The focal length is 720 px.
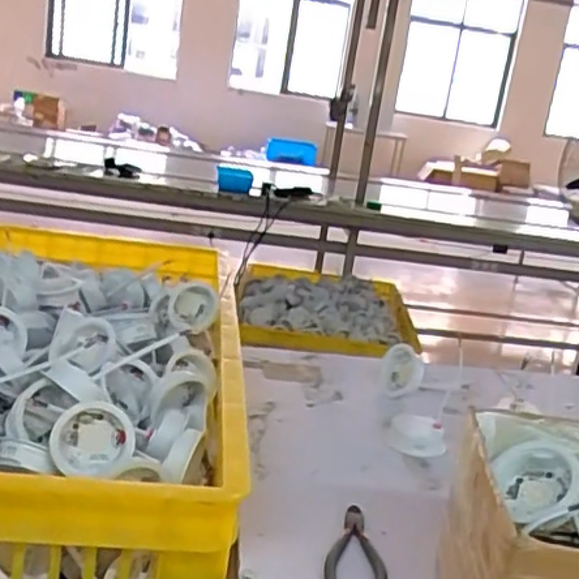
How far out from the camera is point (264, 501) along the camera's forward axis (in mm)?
709

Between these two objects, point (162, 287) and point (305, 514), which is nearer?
point (305, 514)

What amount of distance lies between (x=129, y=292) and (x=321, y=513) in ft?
1.78

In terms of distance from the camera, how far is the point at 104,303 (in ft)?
3.52

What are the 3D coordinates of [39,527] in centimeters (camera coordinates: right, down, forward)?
(-19.2, 18.3, 56.7)

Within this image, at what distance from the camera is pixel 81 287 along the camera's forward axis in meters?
1.03

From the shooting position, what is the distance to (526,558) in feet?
1.33

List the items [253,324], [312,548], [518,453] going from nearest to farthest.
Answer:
[518,453]
[312,548]
[253,324]

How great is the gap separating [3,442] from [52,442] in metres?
0.04

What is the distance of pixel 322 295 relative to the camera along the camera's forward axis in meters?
2.98

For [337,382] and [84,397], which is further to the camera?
[337,382]

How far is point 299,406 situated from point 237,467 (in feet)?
1.02

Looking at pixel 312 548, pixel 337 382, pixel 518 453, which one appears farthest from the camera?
pixel 337 382

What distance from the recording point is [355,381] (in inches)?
40.42

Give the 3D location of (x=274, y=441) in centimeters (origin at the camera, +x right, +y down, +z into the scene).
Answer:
(-1.7, 17.7, 84.7)

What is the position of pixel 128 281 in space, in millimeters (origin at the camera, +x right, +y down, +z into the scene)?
(-245, -13, 1114)

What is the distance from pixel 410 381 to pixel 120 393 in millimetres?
414

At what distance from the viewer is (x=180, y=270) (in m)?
1.38

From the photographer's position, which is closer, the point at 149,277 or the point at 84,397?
the point at 84,397

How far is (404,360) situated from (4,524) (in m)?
0.60

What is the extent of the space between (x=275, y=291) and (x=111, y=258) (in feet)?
5.42

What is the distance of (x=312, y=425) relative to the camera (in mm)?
898

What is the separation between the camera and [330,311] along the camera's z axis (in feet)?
9.06
